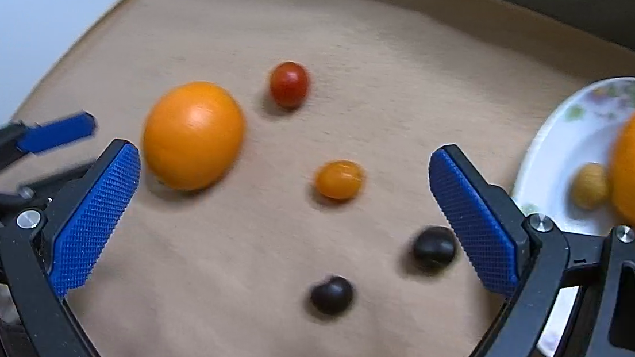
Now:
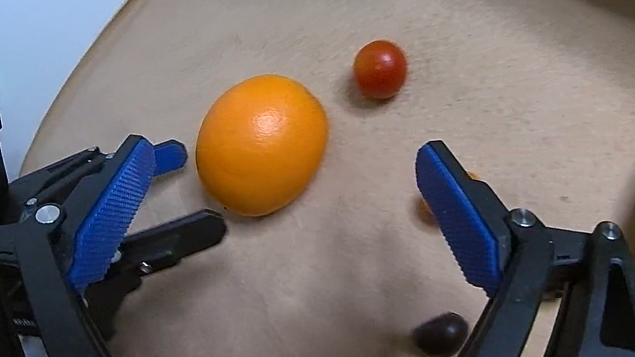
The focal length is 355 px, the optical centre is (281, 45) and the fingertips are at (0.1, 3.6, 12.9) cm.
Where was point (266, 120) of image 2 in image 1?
[200, 113]
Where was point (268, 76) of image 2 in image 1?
[203, 83]
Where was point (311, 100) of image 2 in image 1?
[235, 105]
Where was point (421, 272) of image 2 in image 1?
[314, 243]
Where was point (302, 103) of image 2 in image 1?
[227, 105]
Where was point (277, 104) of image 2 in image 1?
[209, 103]
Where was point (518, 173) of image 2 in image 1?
[396, 167]
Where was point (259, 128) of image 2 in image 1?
[192, 118]
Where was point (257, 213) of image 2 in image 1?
[186, 187]
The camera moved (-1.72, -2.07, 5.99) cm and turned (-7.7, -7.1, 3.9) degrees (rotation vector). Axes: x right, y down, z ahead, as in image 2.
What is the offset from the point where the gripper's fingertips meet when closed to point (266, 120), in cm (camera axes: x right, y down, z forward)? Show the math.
Same point in image 1: (200, 113)
Lens distortion: small
Without the rotation = (200, 113) rotated by (7.7, 7.1, -3.9) degrees = (249, 67)
Parallax in y = 67 - 120 = -53 px
Pixels from centre = 67 - 45 = 22 px
Depth = (focal length * move down - pixels from centre * move ahead) / parallax = (355 * (-2.07) - 22 * 5.99) / (-53) = (-734.85 - 131.78) / (-53) = -866.63 / (-53) = 16.4 cm
Right of the camera = (x - centre x) * depth / focal length = (266 - 281) * 16.4 / 355 = -0.7 cm
Down from the camera = (y - centre y) * depth / focal length = (120 - 45) * 16.4 / 355 = 3.5 cm
From the fingertips = (right, down, depth) - fingertips = (-0.7, 3.5, 16.4) - (0.1, 3.6, 12.9) = (-0.8, -0.1, 3.5) cm
Between the fingers? no
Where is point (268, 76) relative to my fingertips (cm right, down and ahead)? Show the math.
Same point in image 1: (203, 83)
Lens distortion: small
Without the rotation = (203, 83) rotated by (7.7, 7.1, -3.9) degrees = (250, 38)
Parallax in y = 38 - 76 = -38 px
Pixels from centre = 38 - 45 = -7 px
Depth = (focal length * move down - pixels from centre * move ahead) / parallax = (355 * (-2.07) - (-7) * 5.99) / (-38) = (-734.85 - (-41.93)) / (-38) = -692.92 / (-38) = 18.2 cm
Right of the camera = (x - centre x) * depth / focal length = (268 - 281) * 18.2 / 355 = -0.7 cm
Down from the camera = (y - centre y) * depth / focal length = (76 - 45) * 18.2 / 355 = 1.6 cm
From the fingertips = (right, down, depth) - fingertips = (-0.7, 1.6, 18.2) - (0.1, 3.6, 12.9) = (-0.8, -2.0, 5.3) cm
Between the fingers? no
